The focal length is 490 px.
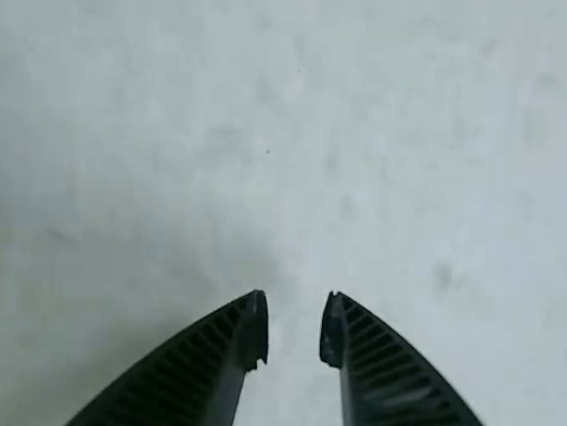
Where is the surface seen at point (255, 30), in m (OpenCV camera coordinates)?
(-0.010, -0.062, 0.168)

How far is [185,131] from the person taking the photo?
0.522ft

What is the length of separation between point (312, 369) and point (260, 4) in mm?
127

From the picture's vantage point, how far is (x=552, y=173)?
20.9 cm

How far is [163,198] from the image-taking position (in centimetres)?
15.5

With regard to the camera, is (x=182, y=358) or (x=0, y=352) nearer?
(x=182, y=358)

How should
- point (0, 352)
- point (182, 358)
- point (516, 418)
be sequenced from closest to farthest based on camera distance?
point (182, 358) → point (0, 352) → point (516, 418)

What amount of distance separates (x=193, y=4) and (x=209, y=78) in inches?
0.95

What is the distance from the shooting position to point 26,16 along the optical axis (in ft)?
0.488

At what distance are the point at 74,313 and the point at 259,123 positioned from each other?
84 mm

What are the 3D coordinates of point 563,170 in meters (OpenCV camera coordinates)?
(0.121, -0.018, 0.211)

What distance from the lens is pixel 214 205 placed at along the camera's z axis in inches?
6.31

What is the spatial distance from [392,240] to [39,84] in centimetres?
12.8

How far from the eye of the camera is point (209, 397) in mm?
94

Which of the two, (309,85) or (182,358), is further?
(309,85)

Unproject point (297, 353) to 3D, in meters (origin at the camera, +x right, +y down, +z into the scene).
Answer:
(0.005, 0.049, 0.168)

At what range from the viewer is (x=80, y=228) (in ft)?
0.487

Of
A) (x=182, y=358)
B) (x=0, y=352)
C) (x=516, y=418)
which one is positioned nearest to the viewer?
(x=182, y=358)

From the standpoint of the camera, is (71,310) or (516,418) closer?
(71,310)

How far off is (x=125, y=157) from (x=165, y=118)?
18 mm

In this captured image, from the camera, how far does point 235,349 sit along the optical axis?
110 millimetres

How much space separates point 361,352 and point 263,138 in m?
0.090

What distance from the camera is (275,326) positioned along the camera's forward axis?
6.54 inches
